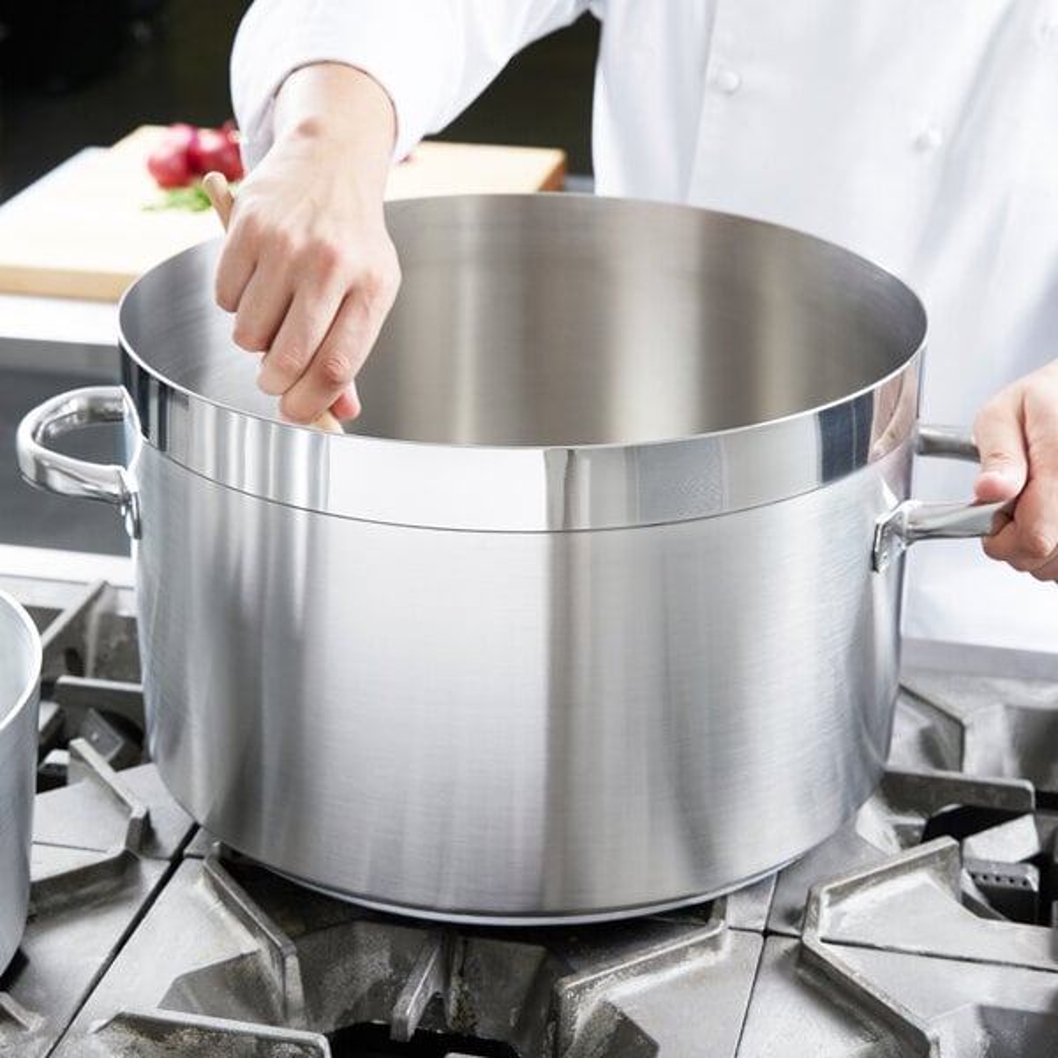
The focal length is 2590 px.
I need the width of the large stainless steel pot near (528, 563). Give it in meters. Round it. Digits only.
0.4
How far back from the lens is the pot rim near (521, 468) (meters)? Round it. Digits only.
1.2
What's the camera depth reading for the large stainless steel pot near (528, 563) (meters)? Round it. Digits only.
1.2
Quick question, how long is the pot rim near (521, 468) (meters)? Round it. Digits only.
0.4
The pot side handle near (69, 466) from the large stainless steel pot near (528, 563), distance (meters)? Round it. Digits only.
0.3
